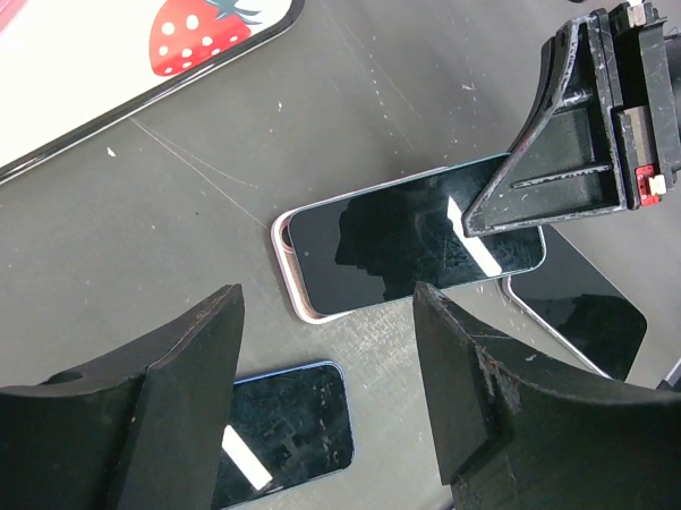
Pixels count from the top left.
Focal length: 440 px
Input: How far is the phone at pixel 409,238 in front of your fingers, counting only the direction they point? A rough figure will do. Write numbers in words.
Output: Four inches.
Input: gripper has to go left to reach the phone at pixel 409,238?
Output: No.
